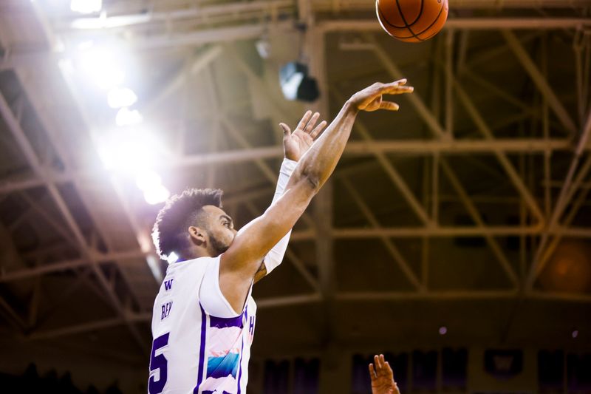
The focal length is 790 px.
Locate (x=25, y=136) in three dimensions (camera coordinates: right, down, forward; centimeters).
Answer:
(-359, -81, 1047)

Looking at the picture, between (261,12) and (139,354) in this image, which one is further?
(139,354)

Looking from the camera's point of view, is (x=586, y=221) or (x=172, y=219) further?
(x=586, y=221)

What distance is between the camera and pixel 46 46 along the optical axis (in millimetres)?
9398

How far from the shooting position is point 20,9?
9156 mm

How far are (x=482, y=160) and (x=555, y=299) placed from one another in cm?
300

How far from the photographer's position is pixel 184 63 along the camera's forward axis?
10.9 meters

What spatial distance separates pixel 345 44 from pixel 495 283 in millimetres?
7313

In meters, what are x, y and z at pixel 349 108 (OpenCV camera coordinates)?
(0.20, -0.34, 3.01)

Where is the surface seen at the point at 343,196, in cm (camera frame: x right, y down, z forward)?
(93, -1, 1538)

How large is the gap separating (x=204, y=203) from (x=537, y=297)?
11.7 metres

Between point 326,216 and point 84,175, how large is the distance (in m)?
3.66

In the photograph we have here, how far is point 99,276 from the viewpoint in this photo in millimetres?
12914

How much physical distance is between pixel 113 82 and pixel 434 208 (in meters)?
5.03

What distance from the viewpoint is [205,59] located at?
10.5 m

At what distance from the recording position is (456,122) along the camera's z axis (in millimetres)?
14508

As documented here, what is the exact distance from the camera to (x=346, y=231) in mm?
12188

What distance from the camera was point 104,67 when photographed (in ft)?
32.5

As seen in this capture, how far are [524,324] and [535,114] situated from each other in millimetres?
4305

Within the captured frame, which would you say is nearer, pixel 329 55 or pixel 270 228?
pixel 270 228

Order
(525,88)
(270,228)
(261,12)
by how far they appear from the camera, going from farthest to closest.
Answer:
(525,88) → (261,12) → (270,228)

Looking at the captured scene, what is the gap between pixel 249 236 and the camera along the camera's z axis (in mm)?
2816

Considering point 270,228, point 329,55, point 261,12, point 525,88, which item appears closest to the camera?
point 270,228
